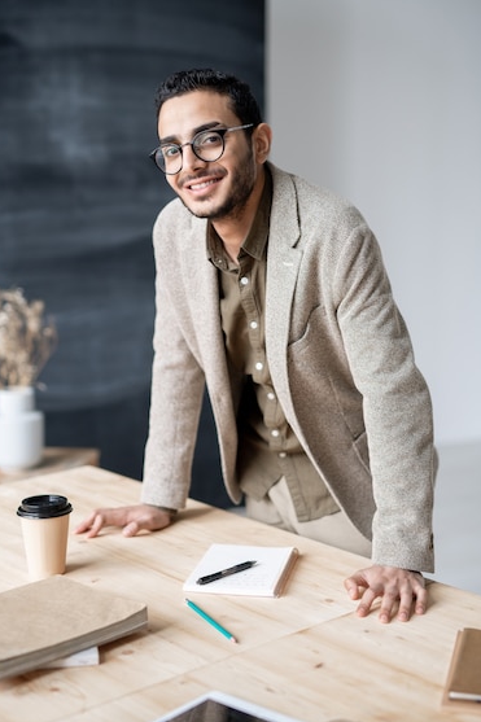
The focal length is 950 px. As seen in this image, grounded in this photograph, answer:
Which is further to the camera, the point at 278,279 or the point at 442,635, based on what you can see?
the point at 278,279

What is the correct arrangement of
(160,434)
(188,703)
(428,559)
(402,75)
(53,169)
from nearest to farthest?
1. (188,703)
2. (428,559)
3. (160,434)
4. (53,169)
5. (402,75)

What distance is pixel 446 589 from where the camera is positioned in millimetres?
1497

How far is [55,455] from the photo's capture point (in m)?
3.78

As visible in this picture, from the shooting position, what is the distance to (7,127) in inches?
152

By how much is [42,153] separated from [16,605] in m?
2.94

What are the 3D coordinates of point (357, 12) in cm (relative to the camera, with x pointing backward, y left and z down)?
(-535, -66, -197)

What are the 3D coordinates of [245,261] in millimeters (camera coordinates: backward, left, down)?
(-1957, -11, -206)

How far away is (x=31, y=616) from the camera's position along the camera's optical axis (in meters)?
1.27

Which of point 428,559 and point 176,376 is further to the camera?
point 176,376

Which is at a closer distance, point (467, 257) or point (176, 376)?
point (176, 376)

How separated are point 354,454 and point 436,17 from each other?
14.2 feet

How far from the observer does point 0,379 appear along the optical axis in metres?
3.93

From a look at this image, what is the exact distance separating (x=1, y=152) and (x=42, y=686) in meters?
3.07

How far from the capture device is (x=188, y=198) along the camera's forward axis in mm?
1812

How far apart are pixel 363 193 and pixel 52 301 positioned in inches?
87.0

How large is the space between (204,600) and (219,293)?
0.78m

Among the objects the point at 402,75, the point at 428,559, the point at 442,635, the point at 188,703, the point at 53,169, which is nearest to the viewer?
the point at 188,703

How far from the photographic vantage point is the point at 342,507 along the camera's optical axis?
2.05m

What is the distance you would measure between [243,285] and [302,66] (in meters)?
3.53

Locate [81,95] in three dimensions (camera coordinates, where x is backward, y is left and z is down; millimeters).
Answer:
(-4003, 675, -1124)

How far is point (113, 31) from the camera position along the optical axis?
159 inches

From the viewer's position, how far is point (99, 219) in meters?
4.08
